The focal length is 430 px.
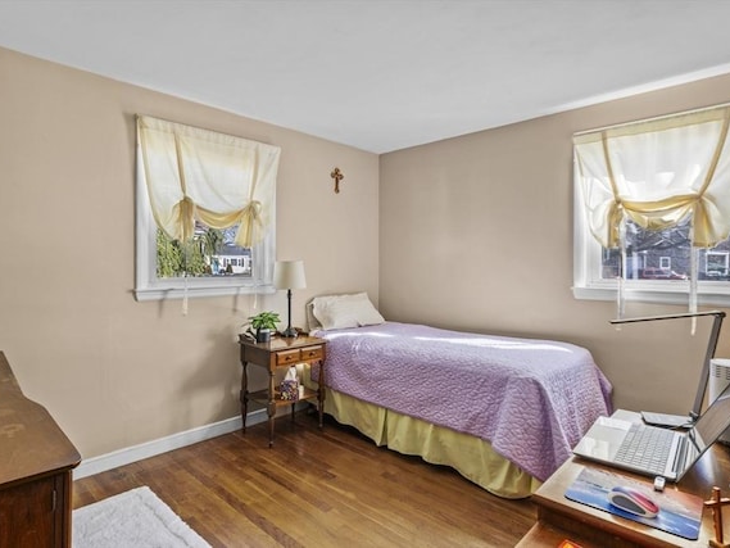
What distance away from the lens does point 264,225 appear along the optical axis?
332 cm

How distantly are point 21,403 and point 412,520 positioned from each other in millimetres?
1781

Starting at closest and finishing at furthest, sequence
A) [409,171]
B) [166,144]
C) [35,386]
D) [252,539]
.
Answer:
[252,539] < [35,386] < [166,144] < [409,171]

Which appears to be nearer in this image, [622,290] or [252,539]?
[252,539]

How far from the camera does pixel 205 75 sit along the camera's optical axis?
8.46 feet

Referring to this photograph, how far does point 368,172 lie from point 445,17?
2369 millimetres

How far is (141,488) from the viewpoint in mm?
2399

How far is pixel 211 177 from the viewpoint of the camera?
3.05 m

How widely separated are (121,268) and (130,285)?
0.39 feet

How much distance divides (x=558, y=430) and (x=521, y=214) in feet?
5.67

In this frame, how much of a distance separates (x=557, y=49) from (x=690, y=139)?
1088mm

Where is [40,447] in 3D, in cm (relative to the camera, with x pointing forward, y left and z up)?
(111, 85, -45)

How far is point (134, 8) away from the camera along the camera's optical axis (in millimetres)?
1895

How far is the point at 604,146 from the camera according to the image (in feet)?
9.56

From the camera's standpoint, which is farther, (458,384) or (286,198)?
(286,198)

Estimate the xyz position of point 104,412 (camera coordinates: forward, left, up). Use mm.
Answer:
(2625, 1613, -857)

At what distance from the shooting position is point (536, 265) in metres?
3.30

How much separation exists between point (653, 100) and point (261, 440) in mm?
3501

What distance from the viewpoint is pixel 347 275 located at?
4.10 meters

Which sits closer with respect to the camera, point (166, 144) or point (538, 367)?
point (538, 367)

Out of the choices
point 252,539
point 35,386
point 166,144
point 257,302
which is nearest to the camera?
point 252,539

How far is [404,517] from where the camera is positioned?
2193 mm

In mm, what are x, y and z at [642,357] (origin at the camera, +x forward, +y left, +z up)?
(2812, -1796, -541)
